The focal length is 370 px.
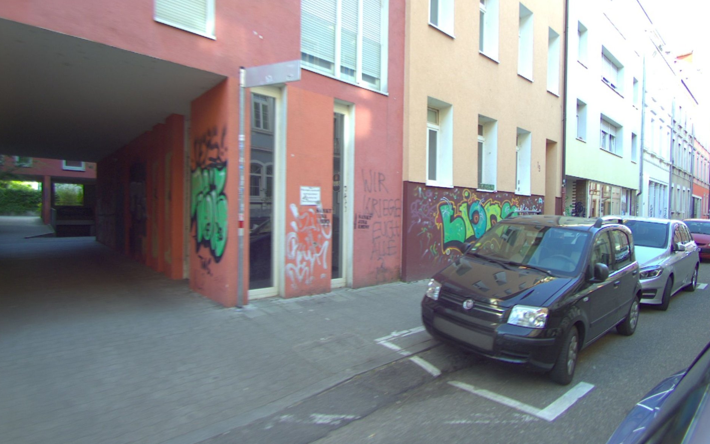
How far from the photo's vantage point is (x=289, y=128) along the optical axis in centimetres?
581

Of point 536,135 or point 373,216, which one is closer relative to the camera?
point 373,216

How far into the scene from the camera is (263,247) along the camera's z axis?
18.9ft

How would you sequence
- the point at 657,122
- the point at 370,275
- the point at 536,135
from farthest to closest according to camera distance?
the point at 657,122 > the point at 536,135 > the point at 370,275

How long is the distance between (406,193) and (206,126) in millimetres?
3892

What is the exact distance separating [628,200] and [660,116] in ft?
29.0

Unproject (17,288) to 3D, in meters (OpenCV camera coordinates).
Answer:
(-5.56, 1.04, 6.06)

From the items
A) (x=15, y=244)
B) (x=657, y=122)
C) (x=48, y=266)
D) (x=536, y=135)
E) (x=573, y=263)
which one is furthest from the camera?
(x=657, y=122)

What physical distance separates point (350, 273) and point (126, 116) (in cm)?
538

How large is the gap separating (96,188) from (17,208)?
2791cm

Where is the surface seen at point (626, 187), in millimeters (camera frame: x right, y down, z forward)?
(13370, -1640, 18640)

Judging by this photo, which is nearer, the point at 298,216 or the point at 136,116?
the point at 298,216

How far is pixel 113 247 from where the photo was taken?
11829 mm

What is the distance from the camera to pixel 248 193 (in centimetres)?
536

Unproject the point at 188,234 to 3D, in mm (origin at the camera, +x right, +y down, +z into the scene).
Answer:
(-2951, 211, 6586)

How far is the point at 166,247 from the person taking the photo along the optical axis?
7446 mm

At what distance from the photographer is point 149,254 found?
863cm

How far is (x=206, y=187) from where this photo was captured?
581 centimetres

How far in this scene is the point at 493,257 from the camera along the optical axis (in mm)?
4363

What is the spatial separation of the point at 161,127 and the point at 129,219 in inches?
145

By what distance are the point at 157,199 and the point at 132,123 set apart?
5.61 ft

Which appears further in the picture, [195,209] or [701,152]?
[701,152]

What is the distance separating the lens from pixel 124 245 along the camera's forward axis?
10551 millimetres
